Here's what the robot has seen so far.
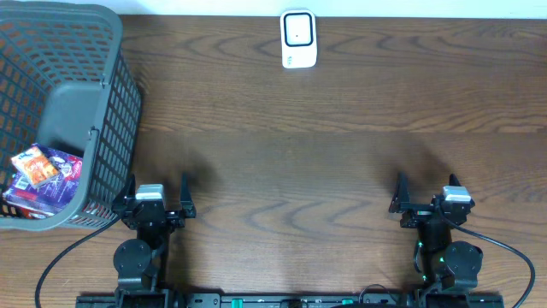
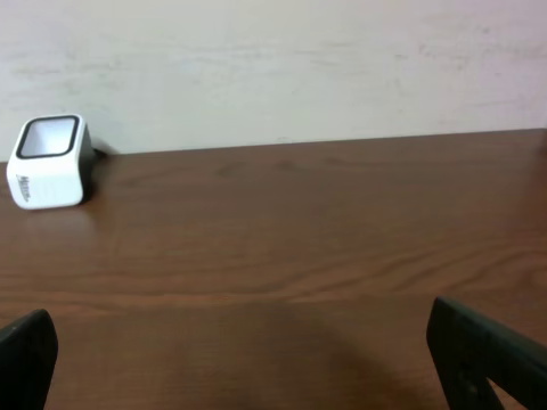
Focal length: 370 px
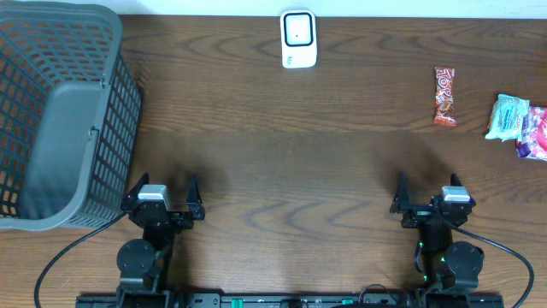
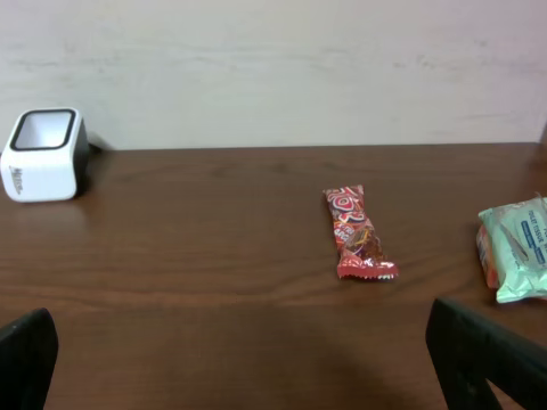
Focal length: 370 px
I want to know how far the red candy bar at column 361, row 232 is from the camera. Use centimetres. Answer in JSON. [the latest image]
{"estimate_cm": 37.9}

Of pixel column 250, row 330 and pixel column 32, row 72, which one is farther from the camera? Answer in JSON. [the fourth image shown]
{"estimate": "pixel column 32, row 72"}

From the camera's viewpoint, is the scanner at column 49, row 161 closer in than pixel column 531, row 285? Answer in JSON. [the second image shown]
{"estimate": false}

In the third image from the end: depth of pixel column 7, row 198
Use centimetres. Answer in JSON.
{"estimate_cm": 46.2}

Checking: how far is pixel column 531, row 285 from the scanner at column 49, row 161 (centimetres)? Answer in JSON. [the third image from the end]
{"estimate_cm": 51.6}

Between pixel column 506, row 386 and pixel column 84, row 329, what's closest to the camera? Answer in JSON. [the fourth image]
{"estimate": "pixel column 506, row 386"}

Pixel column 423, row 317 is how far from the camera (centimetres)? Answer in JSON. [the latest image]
{"estimate_cm": 32.1}

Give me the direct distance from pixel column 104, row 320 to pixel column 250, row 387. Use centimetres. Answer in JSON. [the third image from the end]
{"estimate_cm": 13.7}

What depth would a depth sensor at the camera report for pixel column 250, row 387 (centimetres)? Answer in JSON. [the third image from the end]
{"estimate_cm": 25.6}

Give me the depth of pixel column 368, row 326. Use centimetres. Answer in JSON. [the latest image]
{"estimate_cm": 30.9}

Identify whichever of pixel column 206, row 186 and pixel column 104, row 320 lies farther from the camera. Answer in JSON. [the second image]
{"estimate": "pixel column 206, row 186"}

